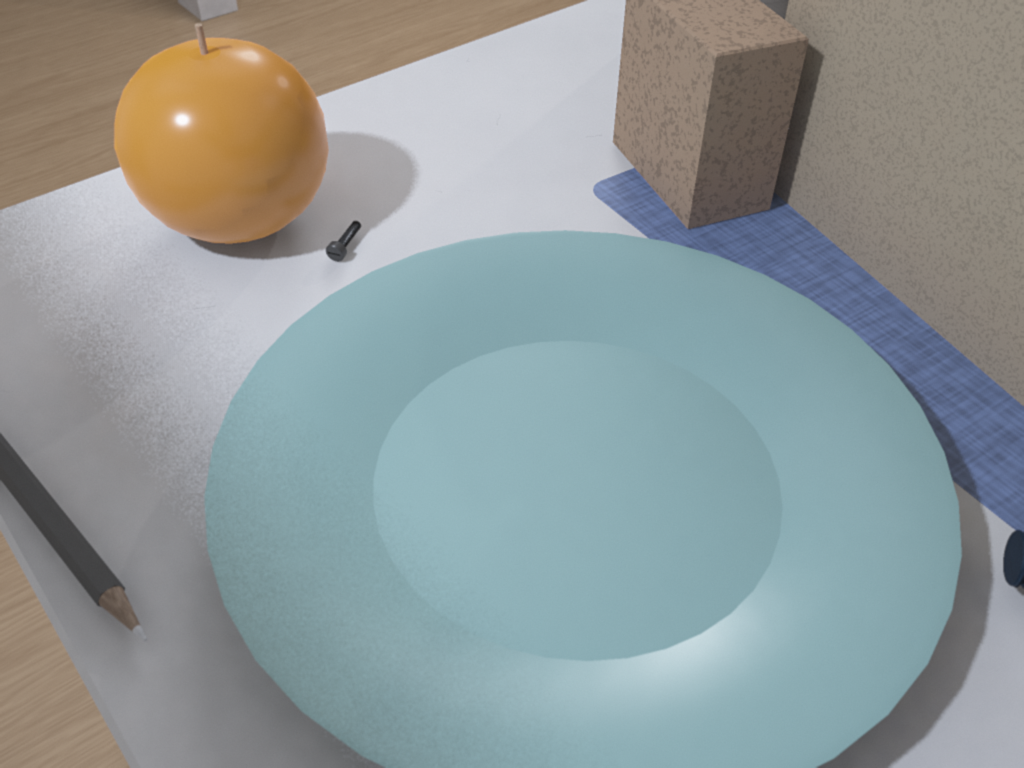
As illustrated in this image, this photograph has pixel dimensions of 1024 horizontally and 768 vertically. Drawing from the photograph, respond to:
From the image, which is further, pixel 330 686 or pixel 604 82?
pixel 604 82

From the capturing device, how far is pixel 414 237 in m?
0.388

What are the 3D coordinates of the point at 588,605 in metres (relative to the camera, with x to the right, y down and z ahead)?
(0.020, 0.059, 0.267)

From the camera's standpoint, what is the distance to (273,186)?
34.9cm

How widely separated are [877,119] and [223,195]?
0.747ft

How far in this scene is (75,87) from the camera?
1735 millimetres

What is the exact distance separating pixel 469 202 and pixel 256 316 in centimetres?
10.2

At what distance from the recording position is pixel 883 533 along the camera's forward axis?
0.274 m

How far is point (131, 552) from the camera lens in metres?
0.283

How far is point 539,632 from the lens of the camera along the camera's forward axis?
261 mm

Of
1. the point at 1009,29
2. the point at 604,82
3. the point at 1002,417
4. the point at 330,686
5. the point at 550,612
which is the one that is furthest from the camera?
the point at 604,82

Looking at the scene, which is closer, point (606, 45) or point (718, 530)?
point (718, 530)

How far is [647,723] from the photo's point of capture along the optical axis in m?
0.235

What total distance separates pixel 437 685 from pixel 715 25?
0.814 feet

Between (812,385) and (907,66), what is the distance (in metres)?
0.111

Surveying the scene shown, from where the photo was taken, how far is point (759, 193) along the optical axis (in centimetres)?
39.3

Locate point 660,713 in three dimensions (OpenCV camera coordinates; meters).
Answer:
(0.035, 0.079, 0.238)
